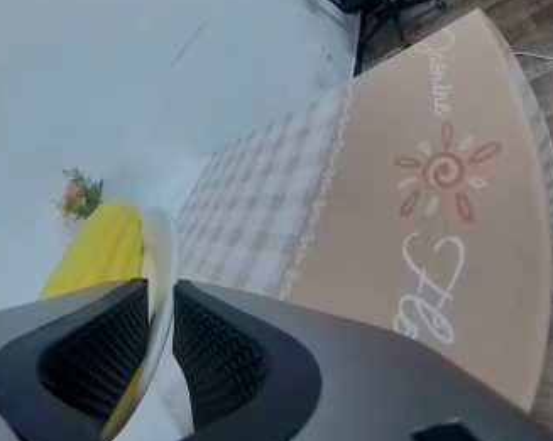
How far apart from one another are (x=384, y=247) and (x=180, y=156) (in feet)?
2.820

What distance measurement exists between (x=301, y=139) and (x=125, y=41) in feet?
2.959

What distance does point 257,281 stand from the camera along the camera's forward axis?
0.356 metres

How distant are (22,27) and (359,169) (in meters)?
1.277

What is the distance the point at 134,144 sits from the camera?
812 millimetres

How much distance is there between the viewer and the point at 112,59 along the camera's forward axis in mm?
722

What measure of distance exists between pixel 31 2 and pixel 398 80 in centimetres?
135.6

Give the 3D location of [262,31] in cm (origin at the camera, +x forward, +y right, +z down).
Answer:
(119.4, 0.3, -101.5)

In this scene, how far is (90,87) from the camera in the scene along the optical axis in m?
0.686

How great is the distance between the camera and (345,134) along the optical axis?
37.8 centimetres

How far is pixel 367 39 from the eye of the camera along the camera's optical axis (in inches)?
71.65

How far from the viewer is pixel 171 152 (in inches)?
35.62

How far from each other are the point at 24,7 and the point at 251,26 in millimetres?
1160

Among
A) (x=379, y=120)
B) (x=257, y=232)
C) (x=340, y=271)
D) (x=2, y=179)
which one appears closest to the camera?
(x=340, y=271)

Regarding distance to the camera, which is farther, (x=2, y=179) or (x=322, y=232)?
(x=2, y=179)

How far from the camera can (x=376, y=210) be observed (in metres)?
0.285

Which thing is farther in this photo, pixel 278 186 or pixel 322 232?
pixel 278 186

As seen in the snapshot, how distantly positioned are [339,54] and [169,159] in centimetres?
145.6

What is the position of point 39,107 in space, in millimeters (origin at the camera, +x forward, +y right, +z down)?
(584, -832, -382)

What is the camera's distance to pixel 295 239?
1.153 feet

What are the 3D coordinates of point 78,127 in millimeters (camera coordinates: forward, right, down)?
(682, -694, -314)

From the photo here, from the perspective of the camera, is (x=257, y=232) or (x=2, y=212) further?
(x=2, y=212)

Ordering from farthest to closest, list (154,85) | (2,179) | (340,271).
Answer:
(154,85), (2,179), (340,271)
